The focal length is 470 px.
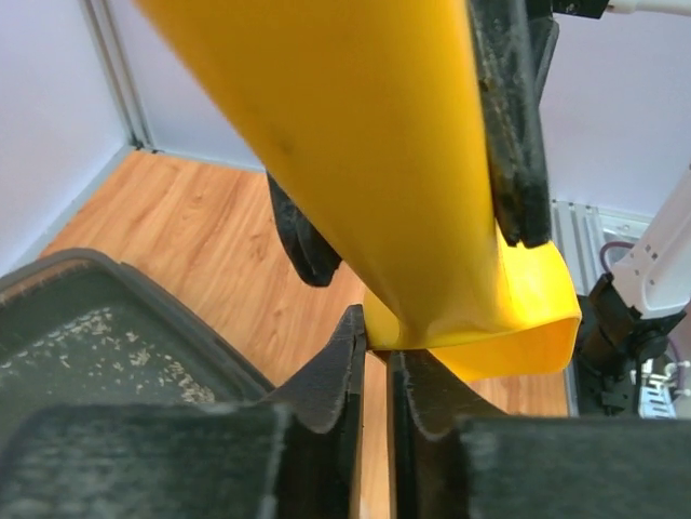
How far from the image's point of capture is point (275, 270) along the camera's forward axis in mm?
654

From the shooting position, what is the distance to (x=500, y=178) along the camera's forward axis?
55mm

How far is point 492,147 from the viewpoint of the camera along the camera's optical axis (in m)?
0.055

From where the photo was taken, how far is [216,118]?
0.811 metres

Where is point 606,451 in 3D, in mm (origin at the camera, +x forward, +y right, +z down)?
(30, 18, 13)

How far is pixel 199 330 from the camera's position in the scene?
1.634ft

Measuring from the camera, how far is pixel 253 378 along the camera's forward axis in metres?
0.454

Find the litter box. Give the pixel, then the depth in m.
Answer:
(13, 324), 0.507 m

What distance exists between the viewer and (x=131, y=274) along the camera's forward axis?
526 millimetres

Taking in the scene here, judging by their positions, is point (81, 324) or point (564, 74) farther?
point (564, 74)

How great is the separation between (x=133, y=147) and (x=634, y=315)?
0.815 metres

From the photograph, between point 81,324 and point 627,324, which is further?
point 81,324

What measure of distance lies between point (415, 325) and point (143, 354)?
1.750 ft

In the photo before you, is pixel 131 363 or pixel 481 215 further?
pixel 131 363

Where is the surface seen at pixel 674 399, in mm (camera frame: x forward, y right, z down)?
(537, 404, 172)

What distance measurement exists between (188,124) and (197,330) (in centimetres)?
47.2

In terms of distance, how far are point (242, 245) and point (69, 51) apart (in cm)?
36.5

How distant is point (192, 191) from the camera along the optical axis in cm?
75.5
